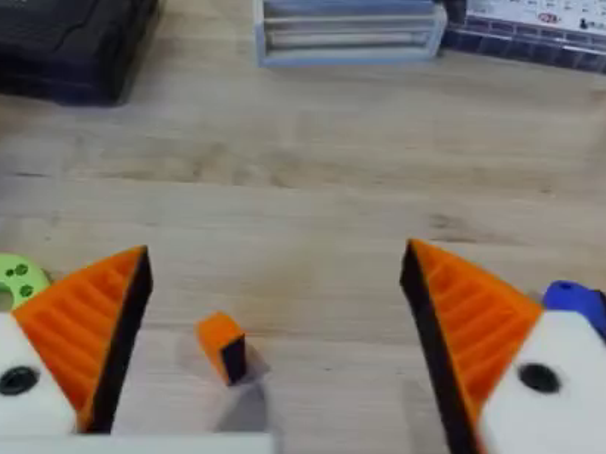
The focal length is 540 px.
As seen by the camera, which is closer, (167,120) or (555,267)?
(555,267)

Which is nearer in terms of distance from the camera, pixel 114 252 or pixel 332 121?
pixel 114 252

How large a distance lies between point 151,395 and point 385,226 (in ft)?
0.759

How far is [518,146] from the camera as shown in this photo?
0.514 metres

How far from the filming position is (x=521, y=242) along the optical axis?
18.24 inches

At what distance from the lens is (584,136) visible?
525 mm

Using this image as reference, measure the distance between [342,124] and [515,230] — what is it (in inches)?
7.09

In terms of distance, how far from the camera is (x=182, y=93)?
0.524m

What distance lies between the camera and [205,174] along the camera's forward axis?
47.8 centimetres

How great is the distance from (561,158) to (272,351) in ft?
1.053

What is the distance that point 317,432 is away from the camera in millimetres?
376

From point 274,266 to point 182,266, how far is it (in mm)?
75

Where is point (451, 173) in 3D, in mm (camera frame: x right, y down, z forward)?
(133, -48, 494)

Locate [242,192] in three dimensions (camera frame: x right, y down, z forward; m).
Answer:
(-0.053, -0.030, 0.471)

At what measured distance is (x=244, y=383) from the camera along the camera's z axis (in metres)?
0.389

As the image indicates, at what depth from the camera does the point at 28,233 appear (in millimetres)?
438

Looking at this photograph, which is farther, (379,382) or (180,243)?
(180,243)
